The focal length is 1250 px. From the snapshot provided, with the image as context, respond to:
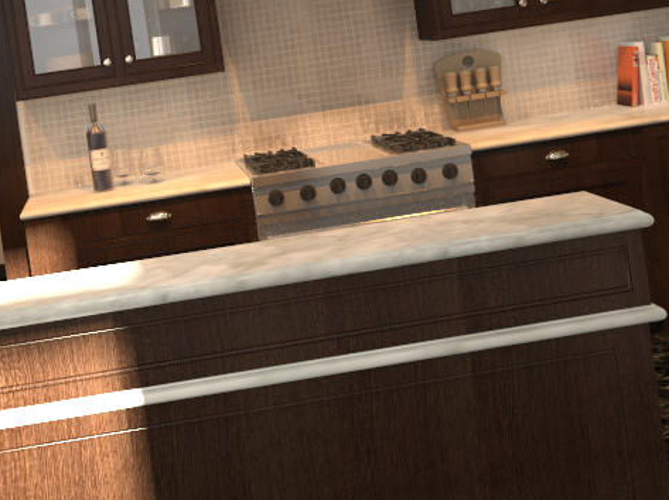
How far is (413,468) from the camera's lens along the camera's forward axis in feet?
8.32

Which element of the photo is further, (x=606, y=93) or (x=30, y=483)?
(x=606, y=93)

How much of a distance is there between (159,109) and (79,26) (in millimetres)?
593

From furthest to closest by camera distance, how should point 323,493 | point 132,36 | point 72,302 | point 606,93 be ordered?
point 606,93 → point 132,36 → point 323,493 → point 72,302

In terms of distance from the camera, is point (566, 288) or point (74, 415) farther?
point (566, 288)

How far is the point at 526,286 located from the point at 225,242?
9.00 ft

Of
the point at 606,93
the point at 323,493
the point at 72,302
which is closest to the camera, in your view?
the point at 72,302

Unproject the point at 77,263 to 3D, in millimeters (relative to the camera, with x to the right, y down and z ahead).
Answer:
(-1036, 59, 5042)

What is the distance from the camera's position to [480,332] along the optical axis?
250 cm

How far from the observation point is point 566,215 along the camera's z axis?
2.56m

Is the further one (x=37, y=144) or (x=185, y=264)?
(x=37, y=144)

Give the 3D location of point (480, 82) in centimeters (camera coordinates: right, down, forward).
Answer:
(66, -76, 570)

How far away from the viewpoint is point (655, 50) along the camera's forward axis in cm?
577

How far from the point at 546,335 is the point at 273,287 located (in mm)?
534

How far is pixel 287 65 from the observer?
5654 mm

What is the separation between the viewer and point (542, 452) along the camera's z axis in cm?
257

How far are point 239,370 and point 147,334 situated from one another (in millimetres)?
188

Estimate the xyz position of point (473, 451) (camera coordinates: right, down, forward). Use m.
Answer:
(0.26, 0.38, 2.55)

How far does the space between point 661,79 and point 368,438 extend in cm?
374

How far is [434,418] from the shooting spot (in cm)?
253

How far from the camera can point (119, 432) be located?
7.91 feet

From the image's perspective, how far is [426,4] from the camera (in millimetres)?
5489

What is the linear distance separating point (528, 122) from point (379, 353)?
11.3 feet
